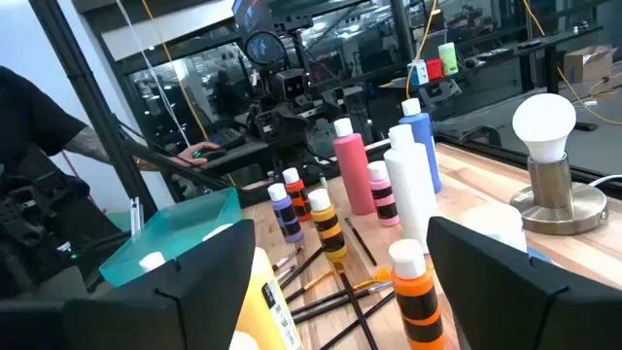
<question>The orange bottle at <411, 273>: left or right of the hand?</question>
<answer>For the orange bottle at <411, 273>, it's right.</answer>
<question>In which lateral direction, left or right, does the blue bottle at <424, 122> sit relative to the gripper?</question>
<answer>From what I can see, right.</answer>
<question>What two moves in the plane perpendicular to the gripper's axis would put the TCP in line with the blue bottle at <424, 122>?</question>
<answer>To center the blue bottle at <424, 122> on the tool axis, the gripper moves 16.0 cm to the right and 4.3 cm down.</answer>
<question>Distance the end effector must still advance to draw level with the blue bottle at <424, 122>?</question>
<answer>Something like 41.0 cm.</answer>
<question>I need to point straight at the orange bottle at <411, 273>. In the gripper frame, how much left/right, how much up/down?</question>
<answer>Shift 6.3 cm to the right and 10.4 cm down.</answer>
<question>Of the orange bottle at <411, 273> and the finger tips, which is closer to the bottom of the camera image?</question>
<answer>The orange bottle at <411, 273> is closer to the bottom edge than the finger tips.</answer>
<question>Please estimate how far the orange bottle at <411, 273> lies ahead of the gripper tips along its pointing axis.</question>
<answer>10.9 cm more.</answer>
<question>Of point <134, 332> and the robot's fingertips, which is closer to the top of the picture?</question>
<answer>The robot's fingertips are nearer the top of the picture than point <134, 332>.</answer>
